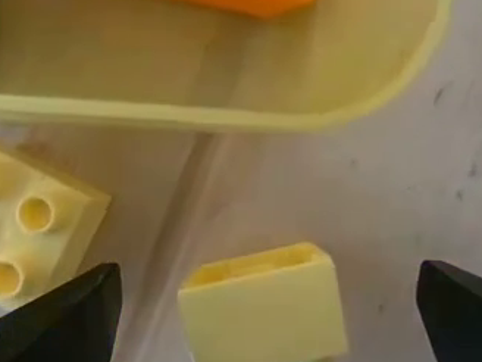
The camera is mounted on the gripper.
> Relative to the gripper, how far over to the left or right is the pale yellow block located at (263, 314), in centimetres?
0.3 centimetres to the left
